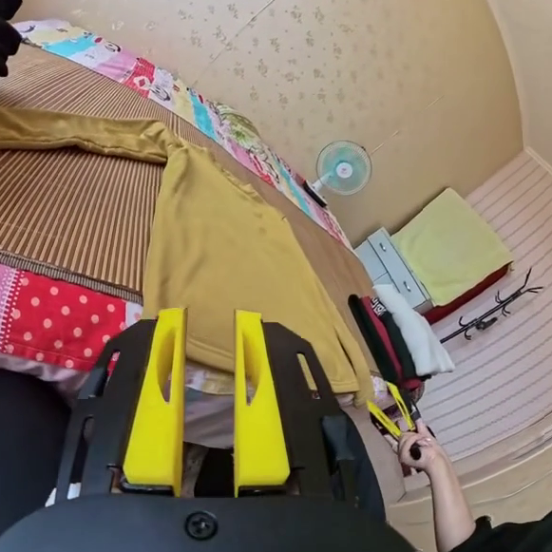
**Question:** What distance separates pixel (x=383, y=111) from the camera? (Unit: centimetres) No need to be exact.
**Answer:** 230

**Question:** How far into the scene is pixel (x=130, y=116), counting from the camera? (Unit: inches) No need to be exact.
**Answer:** 29

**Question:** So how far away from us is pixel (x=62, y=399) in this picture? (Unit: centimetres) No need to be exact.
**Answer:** 27

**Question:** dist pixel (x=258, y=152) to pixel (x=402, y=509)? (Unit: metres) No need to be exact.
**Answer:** 3.07

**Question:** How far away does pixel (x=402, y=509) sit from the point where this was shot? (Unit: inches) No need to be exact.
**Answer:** 66

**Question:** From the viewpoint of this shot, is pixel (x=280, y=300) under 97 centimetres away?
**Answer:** Yes.

